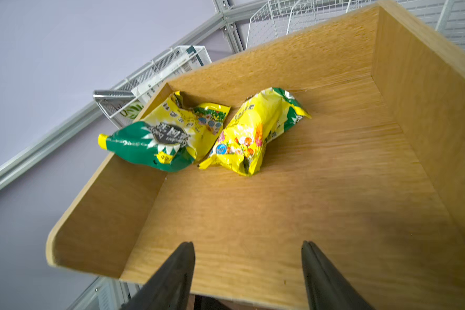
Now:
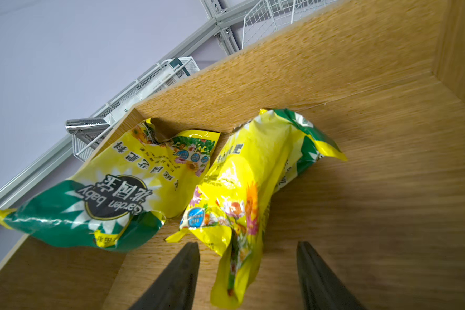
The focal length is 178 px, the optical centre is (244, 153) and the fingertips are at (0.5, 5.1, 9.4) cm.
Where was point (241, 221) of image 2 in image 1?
[251, 146]
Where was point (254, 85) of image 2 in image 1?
[259, 73]
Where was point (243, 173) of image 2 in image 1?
[254, 118]
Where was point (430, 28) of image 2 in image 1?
[368, 48]
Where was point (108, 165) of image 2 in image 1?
[160, 117]
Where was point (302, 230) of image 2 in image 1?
[283, 159]
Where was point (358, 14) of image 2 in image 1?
[327, 34]
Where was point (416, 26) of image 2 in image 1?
[360, 45]
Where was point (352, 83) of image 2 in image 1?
[323, 78]
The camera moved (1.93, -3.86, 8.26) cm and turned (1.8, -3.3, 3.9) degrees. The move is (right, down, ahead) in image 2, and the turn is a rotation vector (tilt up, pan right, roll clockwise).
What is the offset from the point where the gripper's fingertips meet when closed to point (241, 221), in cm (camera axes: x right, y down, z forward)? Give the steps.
Match in image 1: (251, 146)
Lens distortion: small
Without the rotation = (251, 146) rotated by (-1.8, 3.3, -3.9) degrees = (261, 151)
Parallax in y = 151 - 221 = -70 px
Pixels from centre = 151 - 153 = -2 px
Depth = (focal length * move down - pixels from centre * move ahead) / parallax = (178 * (-3.86) - (-2) * 8.26) / (-70) = (-687.08 - (-16.52)) / (-70) = -670.56 / (-70) = 9.6 cm
Right of the camera ≈ -0.2 cm
Down from the camera ≈ 3.4 cm
Offset = (right, down, depth) - fingertips = (-0.2, 3.4, 9.6) - (0.5, 5.1, 9.4) = (-0.7, -1.7, 0.2) cm
Would closing now pinch that exact spot? maybe
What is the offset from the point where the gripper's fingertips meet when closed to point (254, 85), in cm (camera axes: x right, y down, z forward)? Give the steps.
Match in image 1: (259, 73)
Lens distortion: small
Without the rotation = (259, 73) rotated by (-1.8, 3.3, -3.9) degrees = (264, 78)
Parallax in x = 264 - 254 = 10 px
Pixels from centre = 264 - 244 = 20 px
Depth = (focal length * move right - pixels from centre * move ahead) / parallax = (178 * 1.93 - 20 * 8.26) / 10 = (343.54 - 165.2) / 10 = 178.34 / 10 = 17.8 cm
Right of the camera ≈ 1.0 cm
Down from the camera ≈ -6.4 cm
Offset = (right, down, depth) - fingertips = (1.0, -6.4, 17.8) - (0.5, 5.1, 9.4) = (0.5, -11.5, 8.4) cm
Would closing now pinch that exact spot? no
